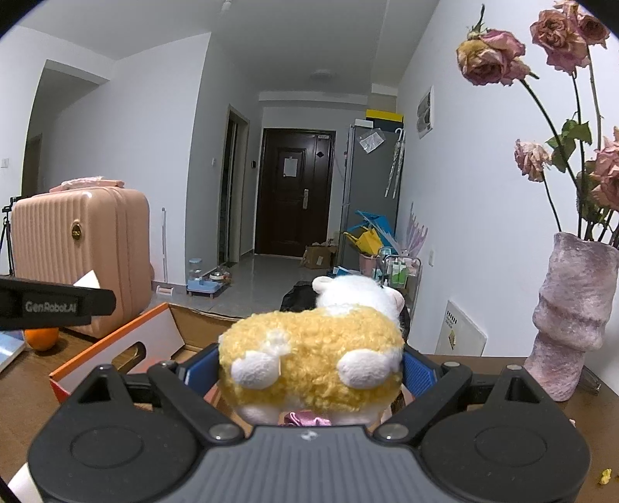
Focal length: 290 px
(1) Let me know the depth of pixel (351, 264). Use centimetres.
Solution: Roughly 289.3 cm from the viewpoint.
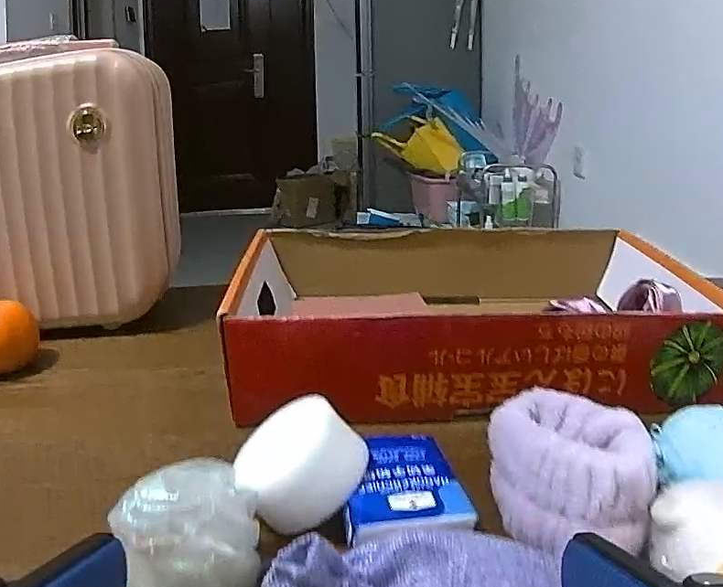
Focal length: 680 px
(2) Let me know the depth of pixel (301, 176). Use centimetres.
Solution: Roughly 430.7 cm from the viewpoint.
